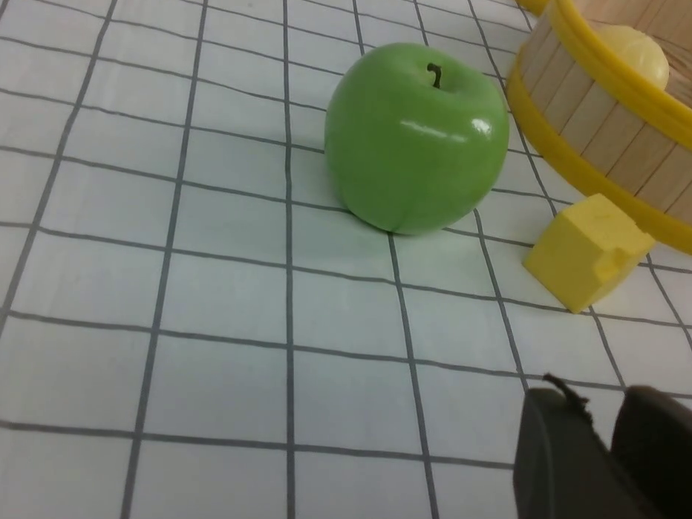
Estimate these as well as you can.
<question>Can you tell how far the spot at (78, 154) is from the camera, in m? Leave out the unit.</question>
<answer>0.280</answer>
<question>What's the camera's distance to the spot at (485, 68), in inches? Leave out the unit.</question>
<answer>17.7</answer>
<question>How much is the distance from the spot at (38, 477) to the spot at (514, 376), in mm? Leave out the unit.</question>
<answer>174</answer>
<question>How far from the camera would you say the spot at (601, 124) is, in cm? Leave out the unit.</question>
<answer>35.8</answer>
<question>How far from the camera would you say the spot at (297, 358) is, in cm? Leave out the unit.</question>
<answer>24.2</answer>
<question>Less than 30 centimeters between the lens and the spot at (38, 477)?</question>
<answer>yes</answer>
